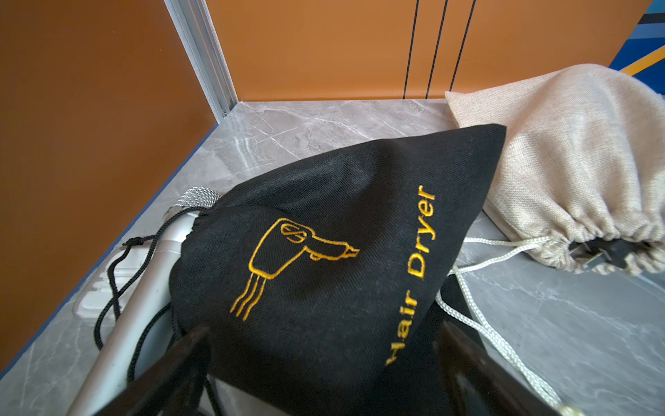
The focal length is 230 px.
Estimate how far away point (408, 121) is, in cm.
32.7
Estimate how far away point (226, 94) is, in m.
0.439
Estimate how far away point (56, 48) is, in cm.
22.5
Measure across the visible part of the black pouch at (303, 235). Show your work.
Actual size ≈ 15.4 cm
Edge pixels: (216, 203), (441, 286)
Size in pixels = √((441 - 216)² + (286 - 203)²) = 240 px
